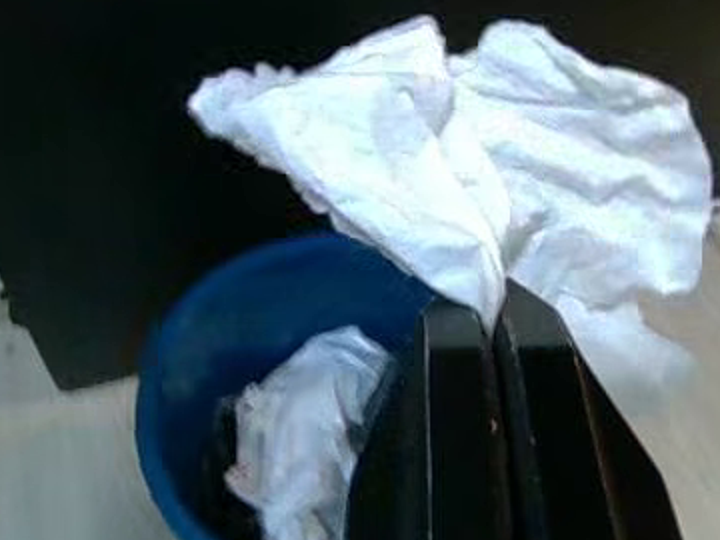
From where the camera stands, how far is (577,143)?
0.127 metres

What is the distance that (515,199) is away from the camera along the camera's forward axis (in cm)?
12.0

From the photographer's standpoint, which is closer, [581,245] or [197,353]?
[581,245]

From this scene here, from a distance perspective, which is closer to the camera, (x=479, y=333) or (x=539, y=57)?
(x=479, y=333)

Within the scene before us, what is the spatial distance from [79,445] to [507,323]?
32.75 inches

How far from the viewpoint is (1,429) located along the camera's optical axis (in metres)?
0.852

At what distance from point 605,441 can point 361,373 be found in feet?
2.142

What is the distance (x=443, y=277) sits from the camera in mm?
101

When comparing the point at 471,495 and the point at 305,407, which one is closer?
the point at 471,495

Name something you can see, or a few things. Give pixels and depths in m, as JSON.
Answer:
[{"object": "crumpled white tissue", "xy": [475, 177], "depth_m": 0.117}]

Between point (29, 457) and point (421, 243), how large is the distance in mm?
826

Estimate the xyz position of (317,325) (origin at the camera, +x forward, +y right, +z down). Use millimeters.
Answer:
(749, -38, 48)

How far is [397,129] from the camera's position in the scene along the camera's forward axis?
111 mm

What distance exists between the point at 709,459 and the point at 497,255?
0.887 meters

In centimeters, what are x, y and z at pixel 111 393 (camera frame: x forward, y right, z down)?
(87.9, -25.6, 12.5)

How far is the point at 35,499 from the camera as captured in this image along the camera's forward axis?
81.9 centimetres

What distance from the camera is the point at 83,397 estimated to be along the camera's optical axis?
875 millimetres

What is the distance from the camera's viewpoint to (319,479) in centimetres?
68.2
